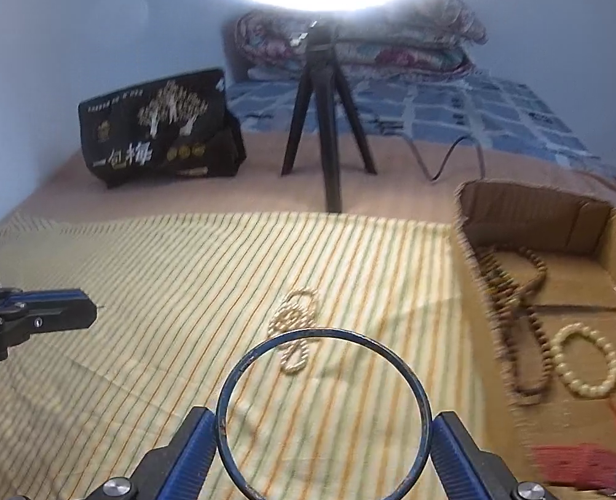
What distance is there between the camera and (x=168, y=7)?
0.794 metres

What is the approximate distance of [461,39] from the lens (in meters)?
0.893

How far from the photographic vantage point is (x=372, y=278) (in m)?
0.287

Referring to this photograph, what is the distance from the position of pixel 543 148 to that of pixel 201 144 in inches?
22.95

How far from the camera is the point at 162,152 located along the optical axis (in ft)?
1.498

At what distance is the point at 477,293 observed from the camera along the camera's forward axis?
0.190m

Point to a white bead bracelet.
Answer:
(588, 359)

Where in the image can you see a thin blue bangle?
(255, 489)

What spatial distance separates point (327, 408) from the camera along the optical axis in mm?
200

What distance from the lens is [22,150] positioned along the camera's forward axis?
1.715ft

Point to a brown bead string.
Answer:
(513, 310)

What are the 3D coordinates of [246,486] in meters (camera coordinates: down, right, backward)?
(0.069, -0.019, -0.096)

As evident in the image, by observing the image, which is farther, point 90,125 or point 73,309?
point 90,125

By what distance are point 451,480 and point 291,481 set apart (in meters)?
0.109

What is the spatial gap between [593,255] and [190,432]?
36.3cm

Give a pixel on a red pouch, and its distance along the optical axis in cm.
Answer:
[581,467], 10.0 cm

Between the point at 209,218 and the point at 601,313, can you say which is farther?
the point at 209,218

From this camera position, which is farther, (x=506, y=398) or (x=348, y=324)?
(x=348, y=324)

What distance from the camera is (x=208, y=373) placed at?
8.87 inches

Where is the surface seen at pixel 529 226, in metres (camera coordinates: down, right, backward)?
(-0.027, 0.191, -0.291)

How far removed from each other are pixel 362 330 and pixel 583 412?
15.6cm
